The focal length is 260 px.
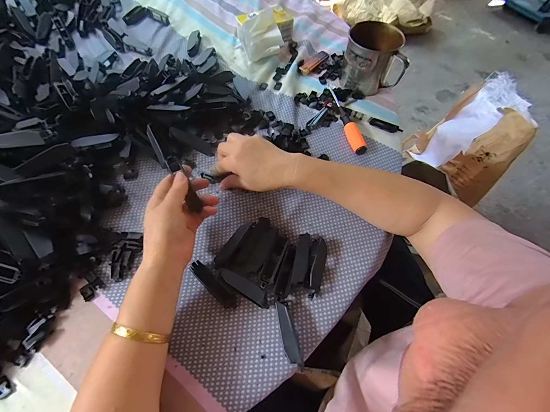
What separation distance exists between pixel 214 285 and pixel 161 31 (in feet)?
1.916

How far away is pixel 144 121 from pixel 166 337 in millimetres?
316

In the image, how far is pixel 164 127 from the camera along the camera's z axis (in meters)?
0.414

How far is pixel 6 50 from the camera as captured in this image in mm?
496

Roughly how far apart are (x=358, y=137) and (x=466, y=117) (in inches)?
32.39

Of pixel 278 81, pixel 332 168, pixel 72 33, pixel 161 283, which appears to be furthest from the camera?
pixel 72 33

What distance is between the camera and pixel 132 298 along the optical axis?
0.845 feet

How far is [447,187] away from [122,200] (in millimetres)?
753

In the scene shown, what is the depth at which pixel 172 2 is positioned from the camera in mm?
656

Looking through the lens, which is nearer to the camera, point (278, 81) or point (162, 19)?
point (278, 81)

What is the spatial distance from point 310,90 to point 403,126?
4.655 feet

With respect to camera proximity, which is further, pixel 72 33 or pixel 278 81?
pixel 72 33

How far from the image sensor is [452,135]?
91.1cm

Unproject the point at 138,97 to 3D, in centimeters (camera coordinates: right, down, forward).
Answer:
(-20.8, -16.6, 40.3)

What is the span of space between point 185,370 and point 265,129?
366 mm

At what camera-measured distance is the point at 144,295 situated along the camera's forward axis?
0.842ft

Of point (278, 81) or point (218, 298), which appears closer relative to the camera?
point (218, 298)

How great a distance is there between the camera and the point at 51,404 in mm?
279

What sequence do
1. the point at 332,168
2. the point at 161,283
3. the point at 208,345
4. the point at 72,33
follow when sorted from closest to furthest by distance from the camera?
1. the point at 161,283
2. the point at 208,345
3. the point at 332,168
4. the point at 72,33

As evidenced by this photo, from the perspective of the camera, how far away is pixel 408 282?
0.500m

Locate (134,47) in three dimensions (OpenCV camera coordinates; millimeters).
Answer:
(-298, -336, 559)

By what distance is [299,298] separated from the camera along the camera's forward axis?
1.090 feet

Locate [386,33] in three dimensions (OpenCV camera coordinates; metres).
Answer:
(0.199, -0.308, 0.472)
